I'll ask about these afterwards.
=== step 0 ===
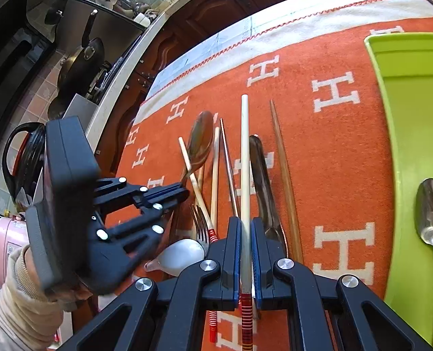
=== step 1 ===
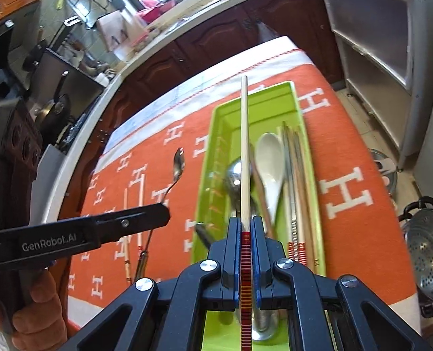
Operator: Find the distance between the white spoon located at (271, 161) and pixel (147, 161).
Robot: 28.8 centimeters
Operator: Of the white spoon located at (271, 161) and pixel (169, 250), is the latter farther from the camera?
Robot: Yes
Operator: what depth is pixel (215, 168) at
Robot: 27.0 centimeters
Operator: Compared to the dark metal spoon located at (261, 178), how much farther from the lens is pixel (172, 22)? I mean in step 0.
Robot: 59.5 centimeters
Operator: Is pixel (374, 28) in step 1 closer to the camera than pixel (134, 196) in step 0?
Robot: No
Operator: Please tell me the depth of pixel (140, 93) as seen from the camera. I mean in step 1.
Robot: 108.7 centimeters
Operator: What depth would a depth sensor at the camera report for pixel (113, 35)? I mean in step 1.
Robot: 95.8 centimeters
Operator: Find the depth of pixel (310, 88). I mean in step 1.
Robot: 28.3 centimeters
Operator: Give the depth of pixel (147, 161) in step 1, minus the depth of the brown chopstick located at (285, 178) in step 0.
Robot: 26.0 centimeters
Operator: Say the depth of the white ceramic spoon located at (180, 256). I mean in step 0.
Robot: 19.2 centimeters
